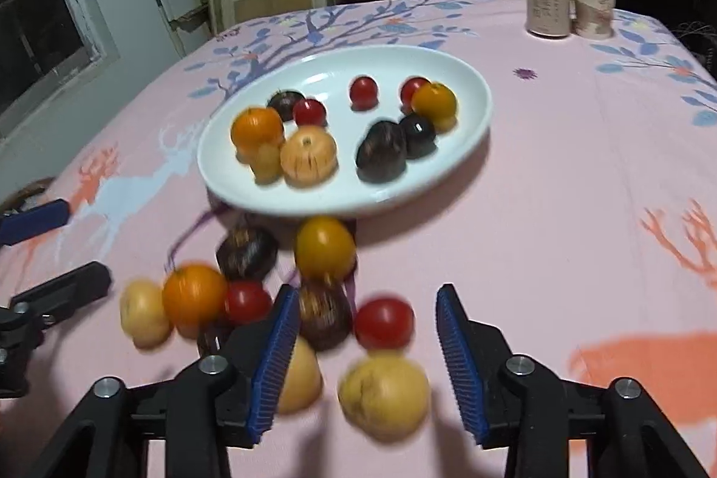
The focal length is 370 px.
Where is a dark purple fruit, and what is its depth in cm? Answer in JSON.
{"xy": [419, 129], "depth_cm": 27.1}
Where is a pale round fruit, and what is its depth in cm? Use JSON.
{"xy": [385, 395], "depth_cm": 13.9}
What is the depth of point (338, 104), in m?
0.367
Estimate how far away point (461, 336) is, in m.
0.089
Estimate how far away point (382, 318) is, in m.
0.180
